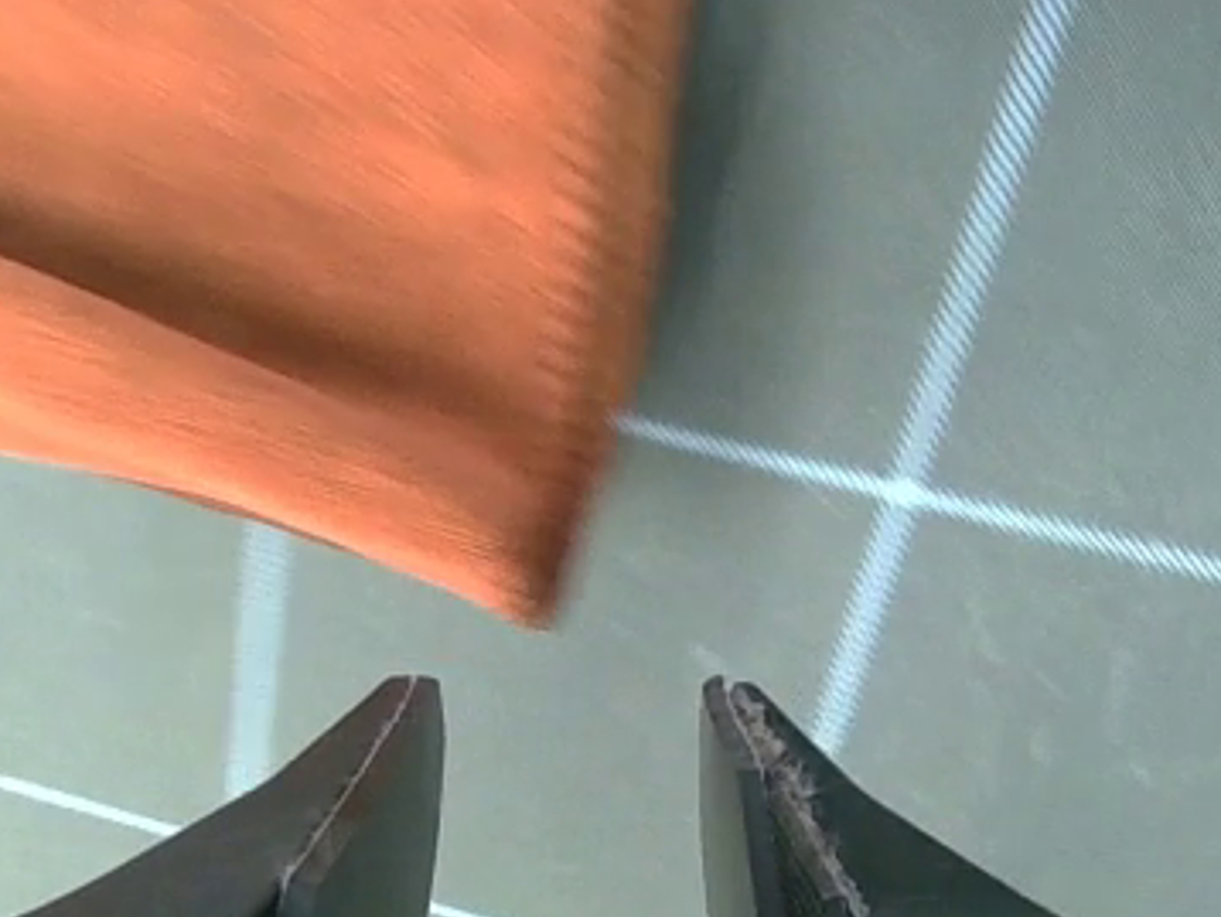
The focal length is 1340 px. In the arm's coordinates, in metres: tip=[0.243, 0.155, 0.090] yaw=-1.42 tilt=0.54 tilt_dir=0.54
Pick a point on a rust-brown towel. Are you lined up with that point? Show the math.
Rust-brown towel: pixel (148, 103)
Going straight down, the gripper lands at: (677, 487)
Offset right in the picture ≈ -0.077 m
Offset up in the picture ≈ 0.060 m
Picture right, in the arm's axes = (cos(yaw), sin(yaw)) = (cos(-1.42), sin(-1.42)) = (0.150, -0.989)
Picture up, in the arm's axes = (-sin(yaw), cos(yaw)) = (0.989, 0.150)
Move = offset right × picture right + offset up × picture up = -0.077 × (0.150, -0.989) + 0.060 × (0.989, 0.150) = (0.048, 0.085) m
Target = tip + move = (0.243, 0.155) + (0.048, 0.085) = (0.291, 0.240) m
Length of the move = √(0.048² + 0.085²) = 0.098 m
Lined up (within 0.02 m)? 0.098 ≥ 0.02, so no
